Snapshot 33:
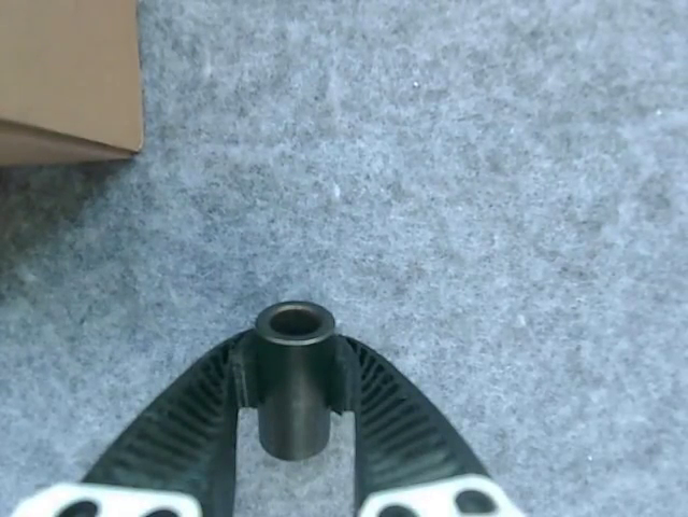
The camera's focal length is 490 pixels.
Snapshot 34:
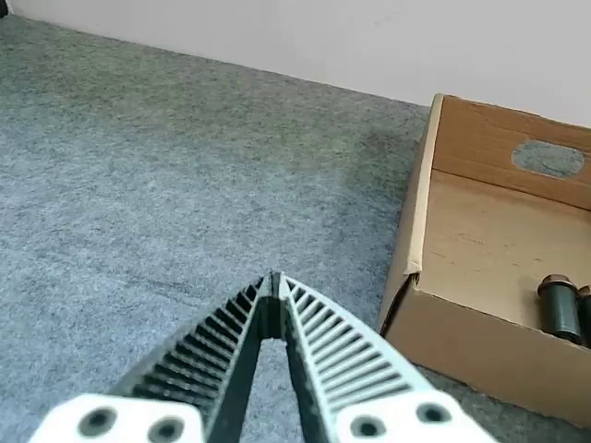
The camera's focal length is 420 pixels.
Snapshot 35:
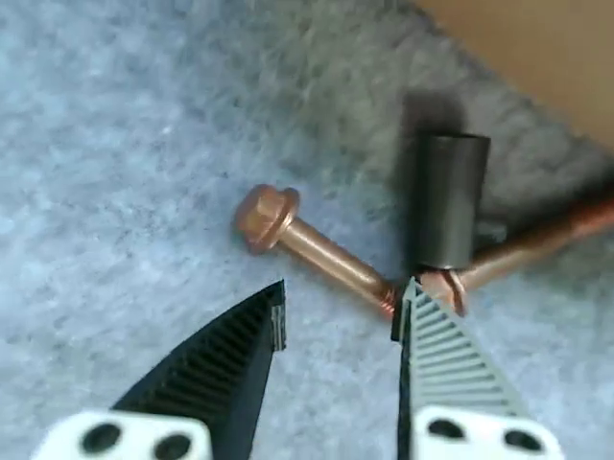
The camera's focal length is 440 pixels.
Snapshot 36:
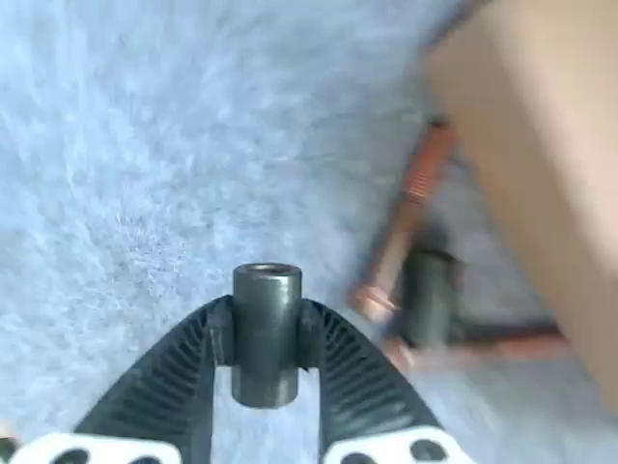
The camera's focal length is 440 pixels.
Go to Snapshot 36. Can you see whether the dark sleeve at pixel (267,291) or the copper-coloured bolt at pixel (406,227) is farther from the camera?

That would be the copper-coloured bolt.

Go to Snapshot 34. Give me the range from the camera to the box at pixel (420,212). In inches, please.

7.9 in or so.

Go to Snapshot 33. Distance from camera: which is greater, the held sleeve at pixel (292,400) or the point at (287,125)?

The point at (287,125) is further.

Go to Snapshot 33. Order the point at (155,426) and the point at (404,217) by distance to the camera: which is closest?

The point at (155,426).

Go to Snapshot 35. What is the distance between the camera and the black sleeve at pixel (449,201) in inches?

The camera is 4.3 in from the black sleeve at pixel (449,201).

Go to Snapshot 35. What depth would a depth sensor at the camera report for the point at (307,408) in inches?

Approximately 5.5 in.

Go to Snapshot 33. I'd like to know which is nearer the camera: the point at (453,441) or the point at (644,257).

The point at (453,441).

